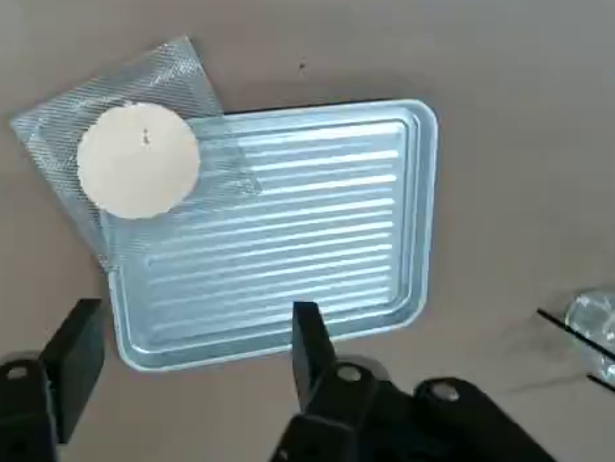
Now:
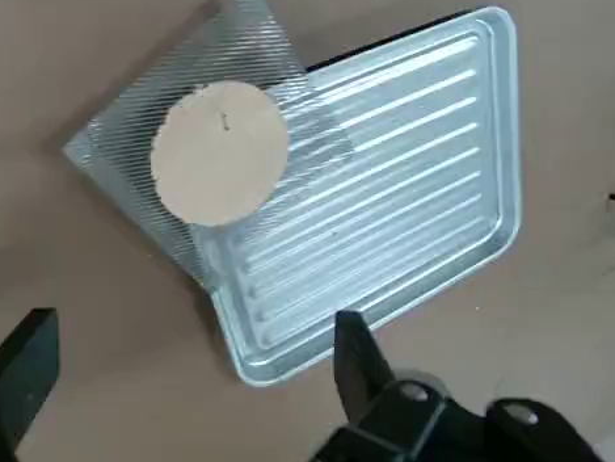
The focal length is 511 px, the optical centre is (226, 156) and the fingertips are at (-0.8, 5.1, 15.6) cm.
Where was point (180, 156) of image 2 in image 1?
[103, 154]
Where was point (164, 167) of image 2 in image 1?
[88, 158]
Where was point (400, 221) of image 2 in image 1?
[303, 266]
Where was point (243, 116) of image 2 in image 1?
[162, 136]
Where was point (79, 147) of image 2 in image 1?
[23, 124]
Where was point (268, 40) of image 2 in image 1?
[192, 80]
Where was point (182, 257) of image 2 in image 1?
[90, 236]
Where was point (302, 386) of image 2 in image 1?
[180, 381]
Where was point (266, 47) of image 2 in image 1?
[191, 86]
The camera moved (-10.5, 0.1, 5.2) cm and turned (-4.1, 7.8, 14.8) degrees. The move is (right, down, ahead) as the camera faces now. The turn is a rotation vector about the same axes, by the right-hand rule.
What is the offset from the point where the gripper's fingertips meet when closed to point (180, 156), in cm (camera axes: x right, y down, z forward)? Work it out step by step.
Same point in image 1: (103, 154)
Lens distortion: small
Without the rotation = (103, 154) rotated by (4.1, -7.8, -14.8) degrees = (26, 159)
Shift in x = 26 - 180 = -154 px
Pixels from centre = 26 - 226 = -200 px
Depth = (focal length · move right - pixels from centre · move ahead) / shift = (511 · (-10.5) - (-200) · 5.2) / (-154) = (-5365.5 - (-1040)) / (-154) = -4325.5 / (-154) = 28.1 cm
Right of the camera = (x - centre x) · depth / focal length = (180 - 226) · 28.1 / 511 = -2.5 cm
Down from the camera = (y - centre y) · depth / focal length = (156 - 156) · 28.1 / 511 = 0.0 cm
From the fingertips = (right, down, depth) - fingertips = (-2.5, 0.0, 28.1) - (-0.8, 5.1, 15.6) = (-1.7, -5.1, 12.5) cm
Would the fingertips close on that exact spot? no
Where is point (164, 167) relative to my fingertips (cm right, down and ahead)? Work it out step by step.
Same point in image 1: (88, 158)
Lens distortion: small
Without the rotation = (88, 158) rotated by (4.1, -7.8, -14.8) degrees = (11, 167)
Shift in x = 11 - 164 = -153 px
Pixels from centre = 11 - 226 = -215 px
Depth = (focal length · move right - pixels from centre · move ahead) / shift = (511 · (-10.5) - (-215) · 5.2) / (-153) = (-5365.5 - (-1118)) / (-153) = -4247.5 / (-153) = 27.8 cm
Right of the camera = (x - centre x) · depth / focal length = (164 - 226) · 27.8 / 511 = -3.4 cm
Down from the camera = (y - centre y) · depth / focal length = (167 - 156) · 27.8 / 511 = 0.6 cm
From the fingertips = (right, down, depth) - fingertips = (-3.4, 0.6, 27.8) - (-0.8, 5.1, 15.6) = (-2.6, -4.5, 12.2) cm
Would the fingertips close on that exact spot? no
